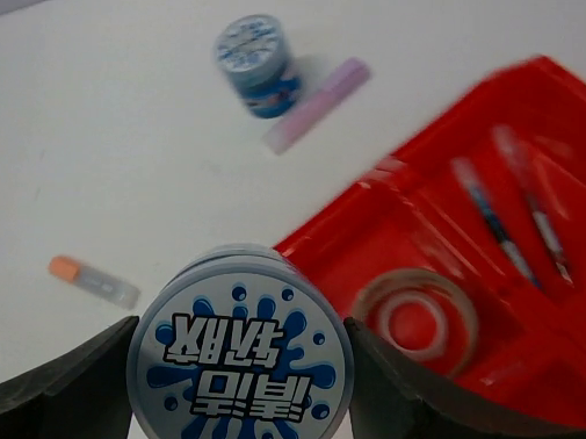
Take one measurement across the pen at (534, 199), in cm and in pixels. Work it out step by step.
Real size ≈ 12.4 cm
Opposite edges: (499, 125), (568, 268)
Apparent size = √((568 − 499)² + (268 − 125)²) = 159 px
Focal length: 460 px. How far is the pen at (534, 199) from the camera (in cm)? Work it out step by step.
Distance from the camera = focal length × real size / apparent size = 460 × 12.4 / 159 = 35.9 cm
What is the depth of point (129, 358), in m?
0.126
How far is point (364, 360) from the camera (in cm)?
11.5
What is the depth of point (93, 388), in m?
0.103
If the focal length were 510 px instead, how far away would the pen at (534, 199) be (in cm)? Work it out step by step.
Distance from the camera = focal length × real size / apparent size = 510 × 12.4 / 159 = 39.8 cm
